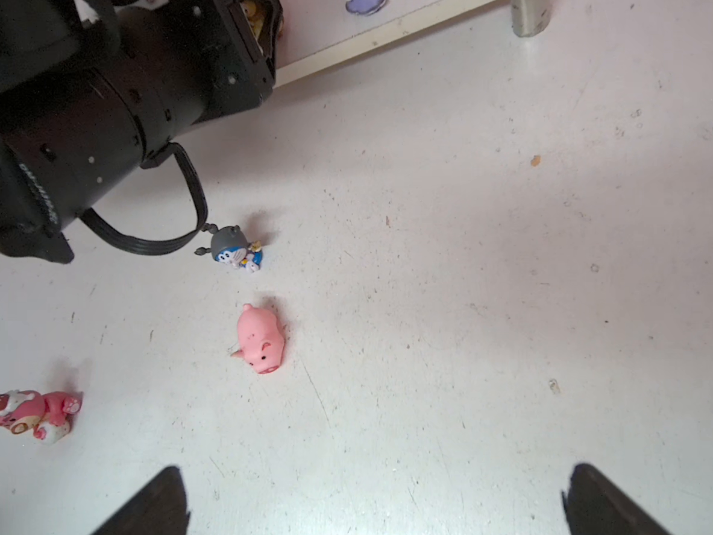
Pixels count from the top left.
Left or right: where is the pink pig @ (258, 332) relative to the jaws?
Left
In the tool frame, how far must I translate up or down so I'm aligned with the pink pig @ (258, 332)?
3.8 inches down
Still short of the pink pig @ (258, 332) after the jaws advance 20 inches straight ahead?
Nope
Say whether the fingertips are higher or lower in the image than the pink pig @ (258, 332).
Lower
